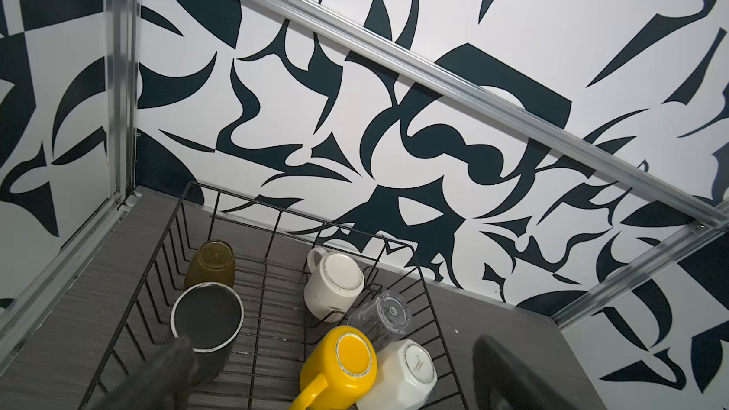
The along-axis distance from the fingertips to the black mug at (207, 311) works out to 18.5 cm.
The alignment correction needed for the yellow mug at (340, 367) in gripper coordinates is 1.6 cm to the right and 24.7 cm down.
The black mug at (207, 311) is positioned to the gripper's left.
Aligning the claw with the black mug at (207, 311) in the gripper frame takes 14.2 cm to the left and 18.8 cm down.
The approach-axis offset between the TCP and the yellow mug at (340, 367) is 15.9 cm.
